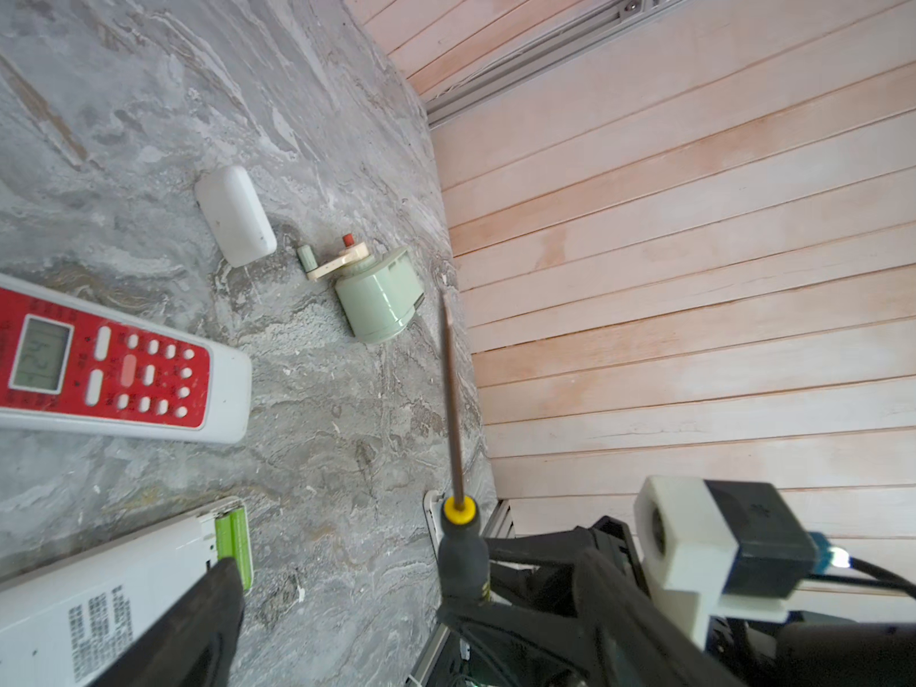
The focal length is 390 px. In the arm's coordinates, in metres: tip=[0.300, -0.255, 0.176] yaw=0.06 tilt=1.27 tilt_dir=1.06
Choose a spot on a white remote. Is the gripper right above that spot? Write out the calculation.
White remote: at (66, 607)
Going straight down, the gripper lands at: (94, 573)
Offset right in the picture: about -0.006 m
Offset up in the picture: about -0.012 m
Picture right, in the arm's axes = (cos(yaw), sin(yaw)) = (cos(0.06), sin(0.06)) = (0.998, 0.060)
Picture up, in the arm's axes = (-sin(yaw), cos(yaw)) = (-0.060, 0.998)
Move = offset right * picture right + offset up * picture up = -0.006 * (0.998, 0.060) + (-0.012) * (-0.060, 0.998) = (-0.005, -0.012) m
New position = tip + move = (0.300, -0.255) + (-0.005, -0.012) = (0.295, -0.267) m
Length of the move = sqrt((-0.005)^2 + (-0.012)^2) = 0.013 m
Lined up (within 0.02 m)? 0.013 < 0.02, so yes
